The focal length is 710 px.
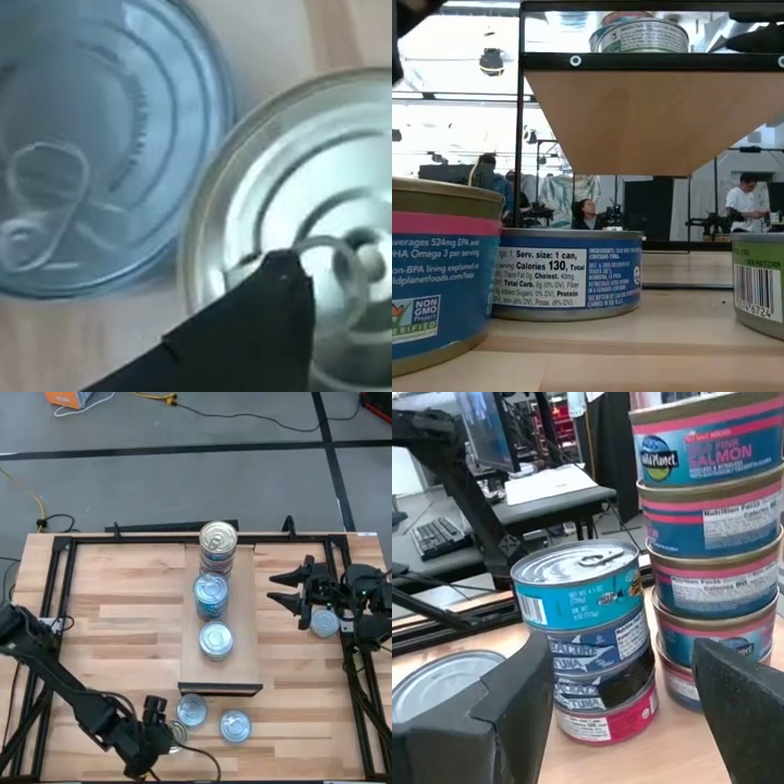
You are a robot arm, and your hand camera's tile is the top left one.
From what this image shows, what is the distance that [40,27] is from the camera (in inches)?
6.90

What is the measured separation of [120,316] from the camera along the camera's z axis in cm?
20.6

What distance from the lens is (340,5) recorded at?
0.184 metres

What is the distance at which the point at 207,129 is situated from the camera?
0.535ft

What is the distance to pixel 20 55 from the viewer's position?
176 millimetres

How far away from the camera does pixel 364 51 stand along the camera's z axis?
0.180m

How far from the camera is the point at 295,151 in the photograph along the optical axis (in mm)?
155
